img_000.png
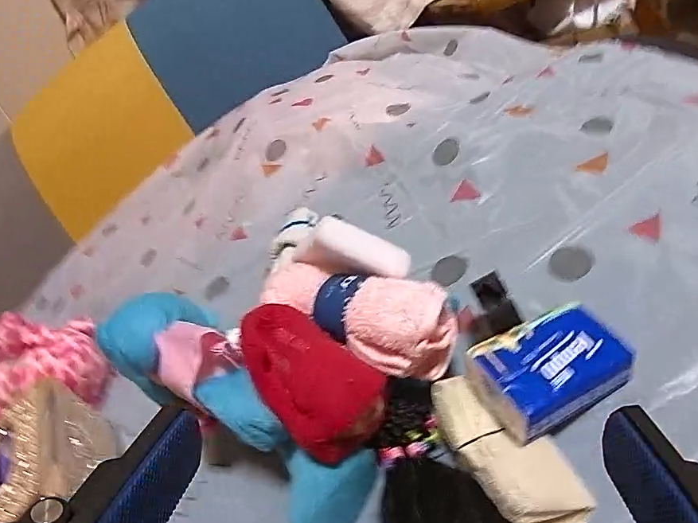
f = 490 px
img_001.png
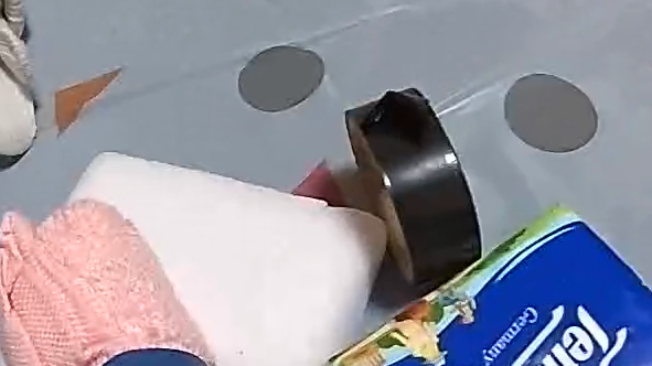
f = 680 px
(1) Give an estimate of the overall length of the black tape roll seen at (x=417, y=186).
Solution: I make the black tape roll seen at (x=417, y=186) about 47 millimeters.
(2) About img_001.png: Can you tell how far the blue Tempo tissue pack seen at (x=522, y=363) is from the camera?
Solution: Roughly 135 millimeters.
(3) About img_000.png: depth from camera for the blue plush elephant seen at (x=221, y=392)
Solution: I'd estimate 234 millimeters.
